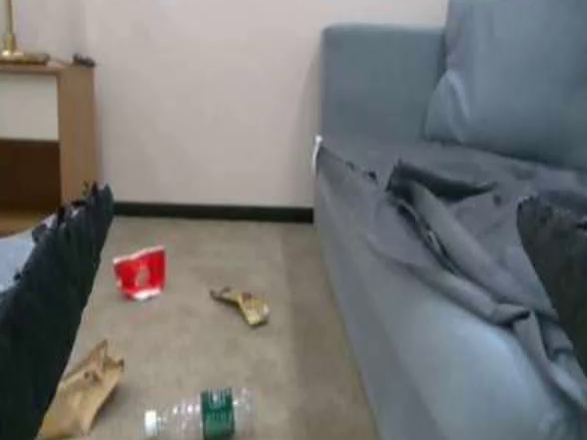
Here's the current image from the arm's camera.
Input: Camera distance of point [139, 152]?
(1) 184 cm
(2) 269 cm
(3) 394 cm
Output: 1
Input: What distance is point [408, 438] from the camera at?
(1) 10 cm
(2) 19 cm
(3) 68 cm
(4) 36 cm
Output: 3
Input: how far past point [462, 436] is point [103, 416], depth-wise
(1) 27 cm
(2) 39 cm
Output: 2
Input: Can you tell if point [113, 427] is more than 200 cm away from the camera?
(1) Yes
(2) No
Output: 2
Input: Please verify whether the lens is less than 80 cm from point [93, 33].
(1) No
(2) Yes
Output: 1
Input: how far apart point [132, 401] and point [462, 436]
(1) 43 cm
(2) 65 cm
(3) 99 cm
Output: 2
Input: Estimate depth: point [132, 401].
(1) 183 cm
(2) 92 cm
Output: 2
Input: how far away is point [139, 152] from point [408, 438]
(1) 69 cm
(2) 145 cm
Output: 2
